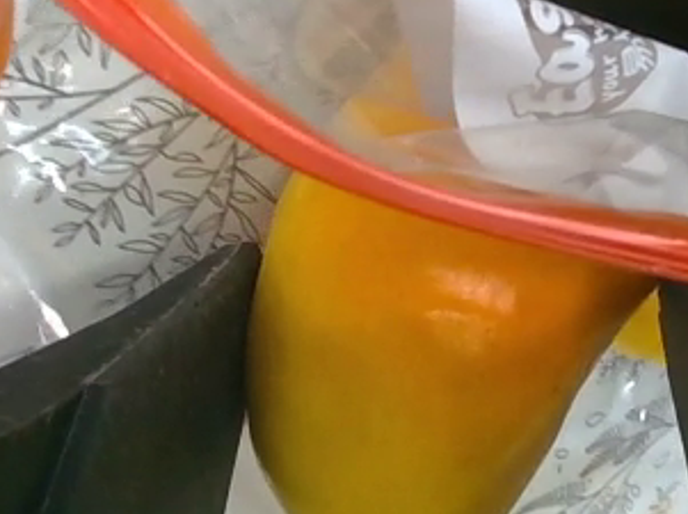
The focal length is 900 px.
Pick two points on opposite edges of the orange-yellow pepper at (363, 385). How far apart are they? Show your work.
Real size ≈ 4.7 cm
Edge pixels: (248, 352), (553, 441)
Apparent size = √((553 − 248)² + (441 − 352)²) = 318 px
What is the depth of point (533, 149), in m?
0.101
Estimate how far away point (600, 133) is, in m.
0.102
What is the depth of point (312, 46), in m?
0.160
